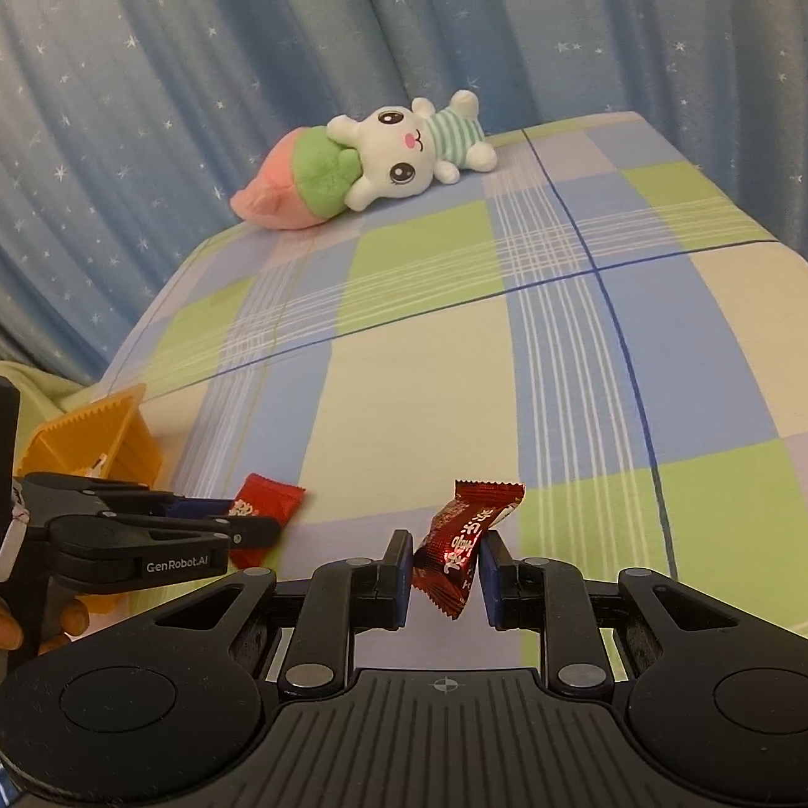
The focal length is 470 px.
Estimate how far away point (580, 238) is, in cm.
35.8
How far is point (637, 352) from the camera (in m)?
0.270
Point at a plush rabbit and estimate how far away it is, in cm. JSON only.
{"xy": [372, 168], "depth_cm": 48.0}
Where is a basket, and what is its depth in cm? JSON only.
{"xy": [98, 428], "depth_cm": 37.1}
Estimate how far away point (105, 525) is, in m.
0.159
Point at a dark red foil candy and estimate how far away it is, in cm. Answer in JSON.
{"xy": [464, 541], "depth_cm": 14.0}
